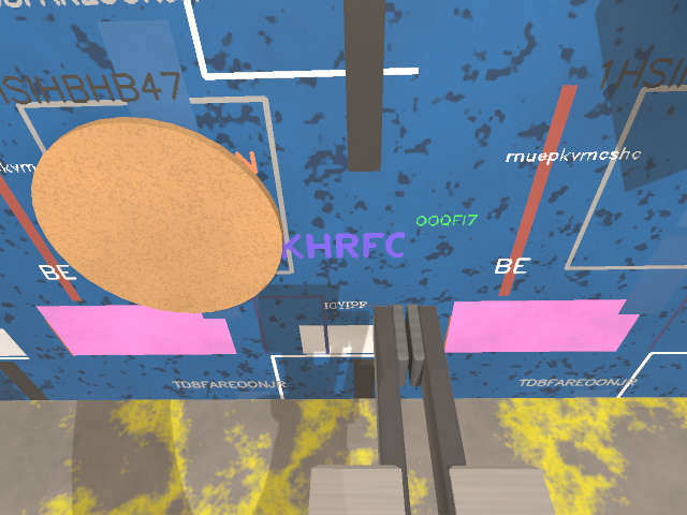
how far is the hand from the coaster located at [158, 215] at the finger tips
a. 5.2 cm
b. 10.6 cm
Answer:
b
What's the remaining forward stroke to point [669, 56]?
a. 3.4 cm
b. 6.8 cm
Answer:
b
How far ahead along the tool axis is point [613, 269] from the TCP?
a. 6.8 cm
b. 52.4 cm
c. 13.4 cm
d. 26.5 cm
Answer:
a
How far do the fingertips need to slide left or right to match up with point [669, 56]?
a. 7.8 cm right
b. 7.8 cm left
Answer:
a
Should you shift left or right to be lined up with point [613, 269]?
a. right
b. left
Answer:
a
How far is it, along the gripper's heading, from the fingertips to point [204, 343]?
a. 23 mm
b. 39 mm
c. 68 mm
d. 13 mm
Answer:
c
